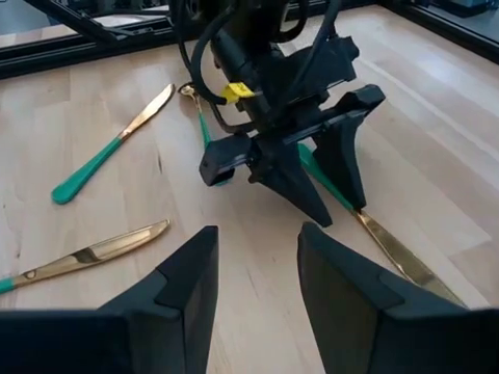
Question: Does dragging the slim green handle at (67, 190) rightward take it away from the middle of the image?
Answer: No.

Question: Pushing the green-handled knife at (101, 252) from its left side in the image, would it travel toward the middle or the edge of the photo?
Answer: The middle.

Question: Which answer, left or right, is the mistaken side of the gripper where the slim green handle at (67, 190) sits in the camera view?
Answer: Right.

